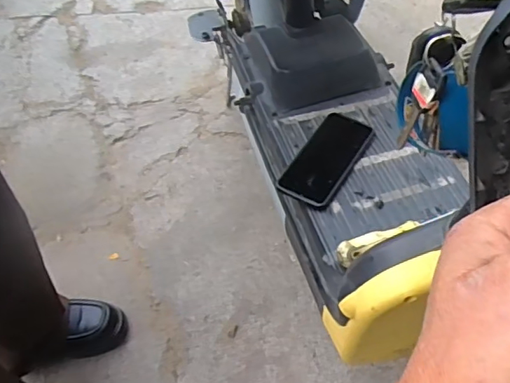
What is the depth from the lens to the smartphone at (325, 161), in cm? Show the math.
Edges: (354, 118), (298, 200)
Physical size across the view ≈ 14.1 cm
Size in the image = √((354 - 298)² + (200 - 118)²) = 99 px
Focal length ≈ 510 px
Depth = focal length · physical size / size in the image = 510 · 14.1 / 99 = 72.6 cm
